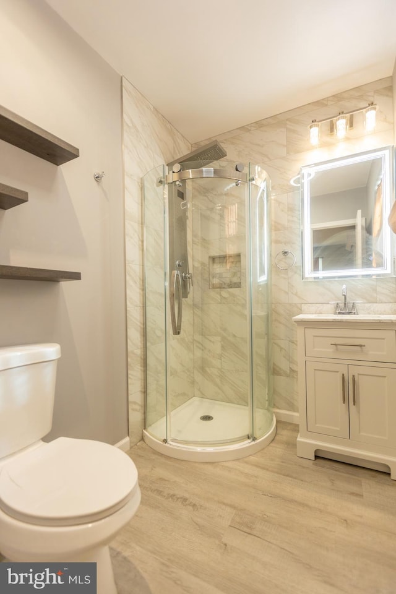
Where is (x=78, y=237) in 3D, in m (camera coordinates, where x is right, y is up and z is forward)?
(-0.67, 0.34, 1.62)

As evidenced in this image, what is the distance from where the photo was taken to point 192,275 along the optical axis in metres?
2.22

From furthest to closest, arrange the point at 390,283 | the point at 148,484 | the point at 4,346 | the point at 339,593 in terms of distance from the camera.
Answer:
1. the point at 390,283
2. the point at 148,484
3. the point at 4,346
4. the point at 339,593

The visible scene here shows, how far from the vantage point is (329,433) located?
1.77 m

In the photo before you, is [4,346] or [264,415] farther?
[264,415]

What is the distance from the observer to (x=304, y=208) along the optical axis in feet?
7.61

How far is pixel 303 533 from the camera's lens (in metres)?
1.25

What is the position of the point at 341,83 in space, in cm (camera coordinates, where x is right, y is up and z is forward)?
(105, 157, 211)

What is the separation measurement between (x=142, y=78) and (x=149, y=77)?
50 mm

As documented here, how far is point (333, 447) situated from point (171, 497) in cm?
101

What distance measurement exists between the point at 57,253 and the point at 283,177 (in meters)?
1.87

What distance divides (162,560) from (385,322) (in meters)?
1.57

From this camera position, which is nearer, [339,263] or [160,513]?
[160,513]

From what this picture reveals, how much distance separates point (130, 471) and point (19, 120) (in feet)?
4.62

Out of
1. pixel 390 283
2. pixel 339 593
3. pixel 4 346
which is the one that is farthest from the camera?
pixel 390 283

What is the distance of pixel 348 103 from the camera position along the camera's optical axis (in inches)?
85.7

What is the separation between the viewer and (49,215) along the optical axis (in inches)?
57.8

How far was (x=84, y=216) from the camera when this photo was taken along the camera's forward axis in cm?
166

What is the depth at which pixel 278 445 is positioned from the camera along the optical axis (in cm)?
200

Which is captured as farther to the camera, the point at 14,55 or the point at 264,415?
the point at 264,415

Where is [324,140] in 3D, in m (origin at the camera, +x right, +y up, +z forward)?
(1.00, 1.24, 2.26)

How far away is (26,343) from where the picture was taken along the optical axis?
1345 mm

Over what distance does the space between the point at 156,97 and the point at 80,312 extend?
1.77m
